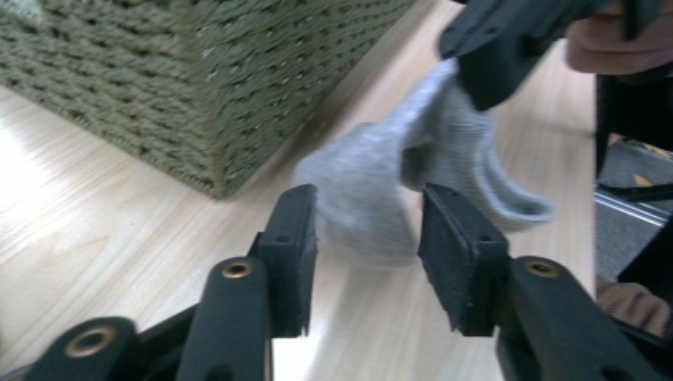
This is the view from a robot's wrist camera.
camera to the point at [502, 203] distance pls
around 124 mm
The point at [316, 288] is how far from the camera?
around 168 mm
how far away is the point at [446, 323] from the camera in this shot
around 165 mm
